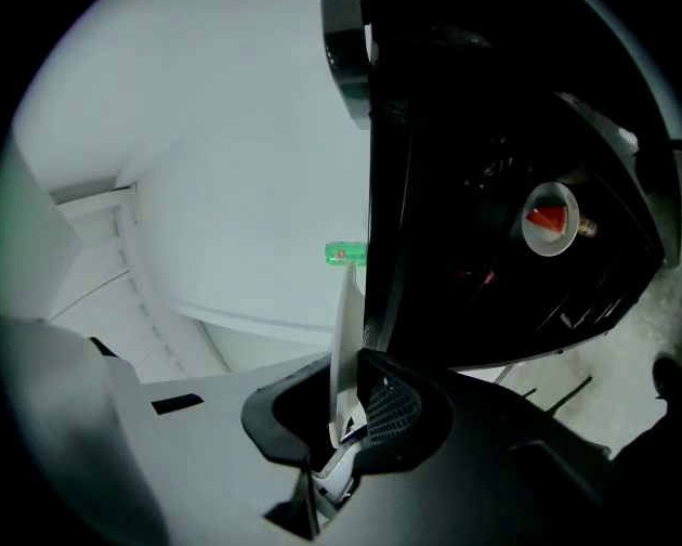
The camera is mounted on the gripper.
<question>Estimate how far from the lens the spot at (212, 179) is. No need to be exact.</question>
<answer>Looks like 52 centimetres.</answer>
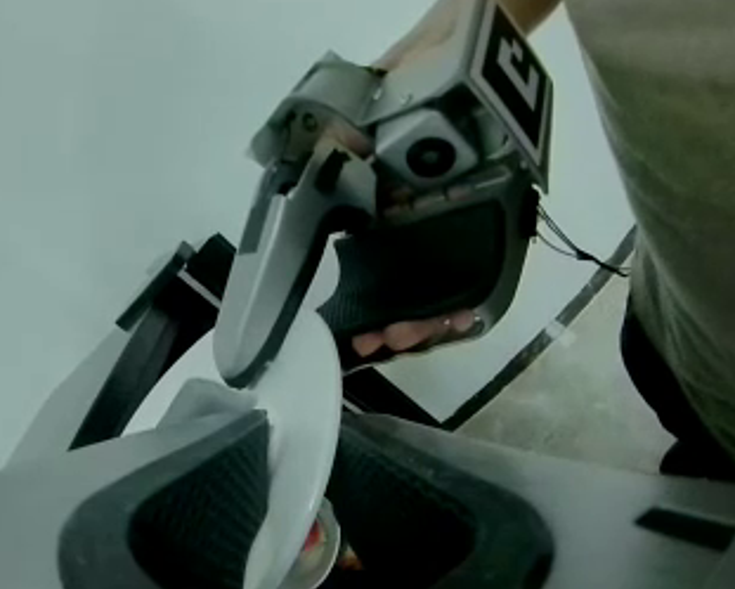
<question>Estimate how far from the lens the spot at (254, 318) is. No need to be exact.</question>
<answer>Looks like 13 centimetres.</answer>
